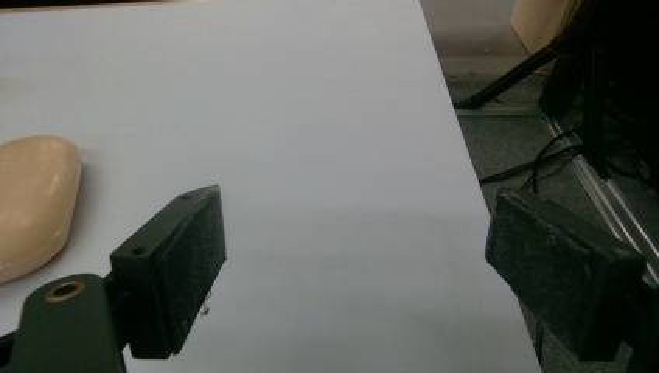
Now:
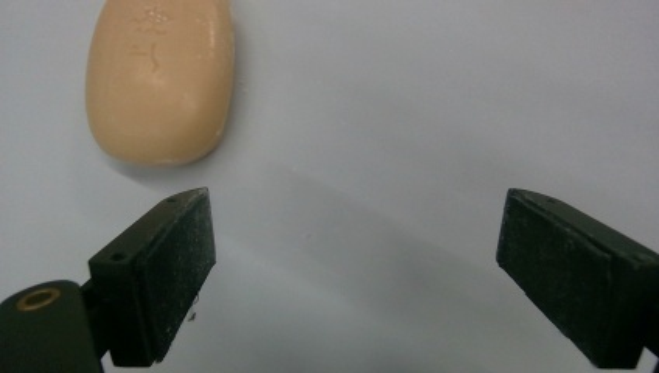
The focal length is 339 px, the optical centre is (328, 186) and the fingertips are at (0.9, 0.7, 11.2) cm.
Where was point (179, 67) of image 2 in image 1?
[16, 191]
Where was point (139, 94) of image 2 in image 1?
out of view
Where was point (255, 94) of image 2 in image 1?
[104, 205]
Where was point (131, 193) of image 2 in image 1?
out of view
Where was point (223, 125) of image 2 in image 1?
[63, 228]
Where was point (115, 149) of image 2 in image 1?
out of view
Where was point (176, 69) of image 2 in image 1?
[11, 196]
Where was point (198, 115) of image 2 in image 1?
[31, 228]
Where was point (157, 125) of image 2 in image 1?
out of view
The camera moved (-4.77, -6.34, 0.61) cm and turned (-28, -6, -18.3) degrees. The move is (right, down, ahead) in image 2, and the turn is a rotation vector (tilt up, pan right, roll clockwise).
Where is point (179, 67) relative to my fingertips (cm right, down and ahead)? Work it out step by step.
In image 1: (16, 191)
Lens distortion: small
Corrected for the turn = (16, 191) rotated by (28, 6, 18.3) degrees = (67, -88)
Disparity in y = -88 - 67 = -155 px
Pixels from centre = -88 - 186 = -274 px
Depth = (focal length * move down - pixels from centre * move ahead) / disparity = (339 * (-6.34) - (-274) * 0.61) / (-155) = (-2149.26 - (-167.14)) / (-155) = -1982.12 / (-155) = 12.8 cm
Right of the camera = (x - centre x) * depth / focal length = (179 - 328) * 12.8 / 339 = -5.6 cm
Down from the camera = (y - centre y) * depth / focal length = (67 - 186) * 12.8 / 339 = -4.5 cm
Offset = (right, down, depth) - fingertips = (-5.6, -4.5, 12.8) - (0.9, 0.7, 11.2) = (-6.5, -5.2, 1.6) cm
Between the fingers? no
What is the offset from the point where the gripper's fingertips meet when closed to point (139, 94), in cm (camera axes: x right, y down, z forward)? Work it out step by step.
In image 1: out of view, so can't triangulate
Depth by eye: about 12.4 cm
Right of the camera = (x - centre x) * depth / focal length = (139 - 328) * 12.4 / 339 = -6.9 cm
Down from the camera = (y - centre y) * depth / focal length = (94 - 186) * 12.4 / 339 = -3.4 cm
Offset = (right, down, depth) - fingertips = (-6.9, -3.4, 12.4) - (0.9, 0.7, 11.2) = (-7.8, -4.1, 1.2) cm
Between the fingers? no
